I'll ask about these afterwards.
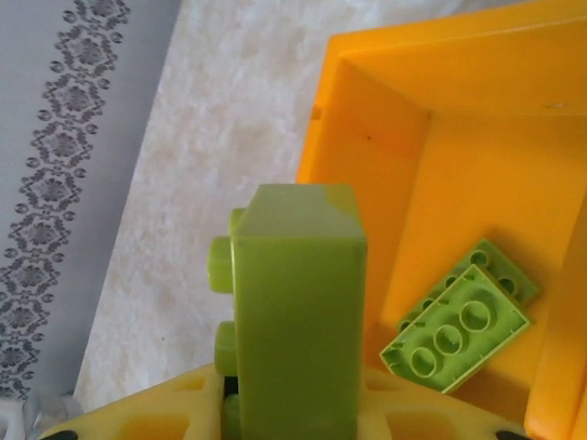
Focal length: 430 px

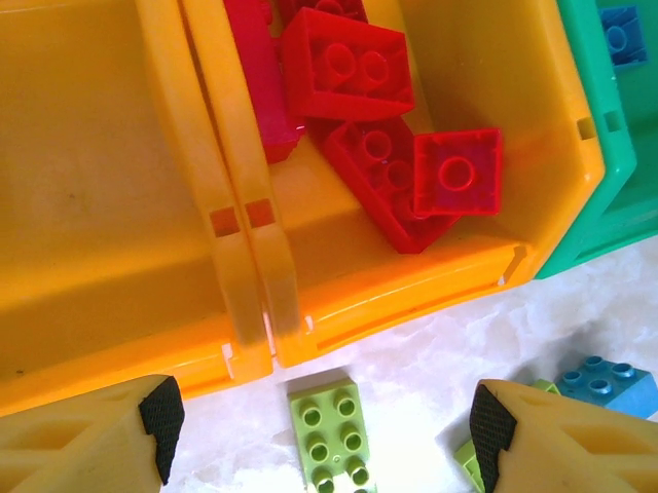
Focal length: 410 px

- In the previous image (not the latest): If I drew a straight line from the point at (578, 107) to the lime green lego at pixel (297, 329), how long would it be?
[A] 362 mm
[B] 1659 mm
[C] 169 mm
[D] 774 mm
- C
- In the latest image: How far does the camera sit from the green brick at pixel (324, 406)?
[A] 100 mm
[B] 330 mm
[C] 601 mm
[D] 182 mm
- D
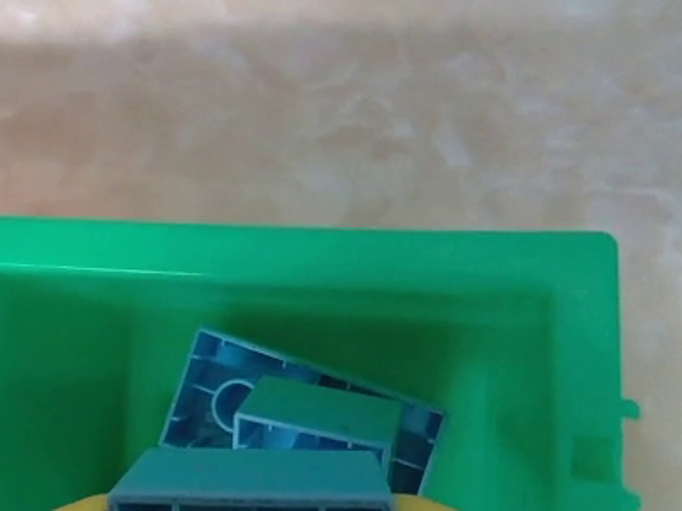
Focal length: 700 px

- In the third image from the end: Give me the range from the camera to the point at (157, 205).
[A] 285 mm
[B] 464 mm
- B
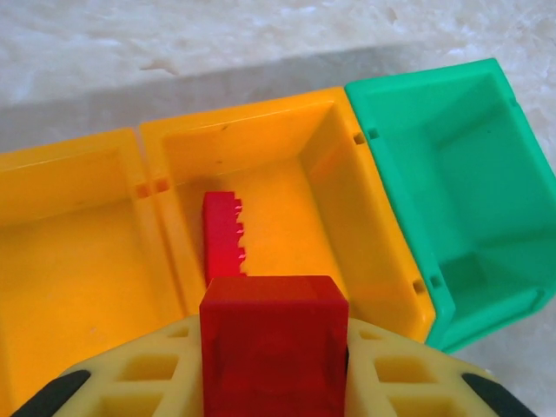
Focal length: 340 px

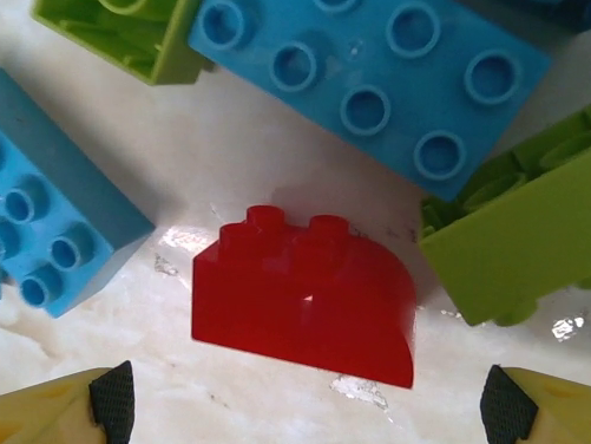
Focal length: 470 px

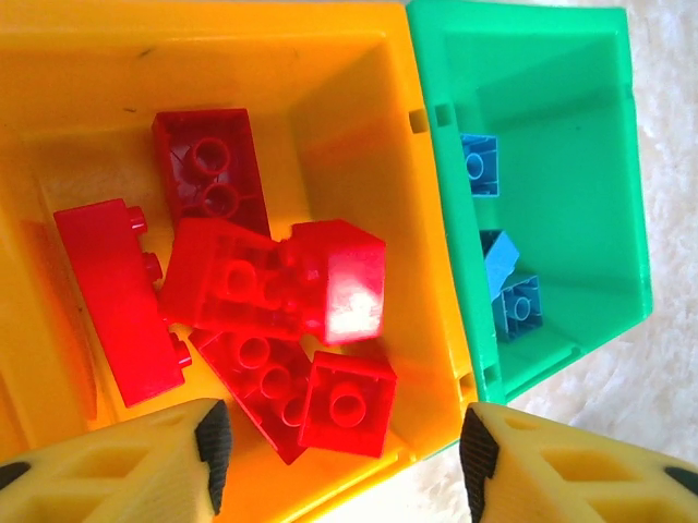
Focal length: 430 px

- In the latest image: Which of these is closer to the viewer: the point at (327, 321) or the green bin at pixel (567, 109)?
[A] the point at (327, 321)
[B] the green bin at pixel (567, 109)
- A
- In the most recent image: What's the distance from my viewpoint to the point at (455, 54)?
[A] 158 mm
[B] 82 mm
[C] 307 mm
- A
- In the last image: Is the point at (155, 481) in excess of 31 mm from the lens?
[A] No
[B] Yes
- B
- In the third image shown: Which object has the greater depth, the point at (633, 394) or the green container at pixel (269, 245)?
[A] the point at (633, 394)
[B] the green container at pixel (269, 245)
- A
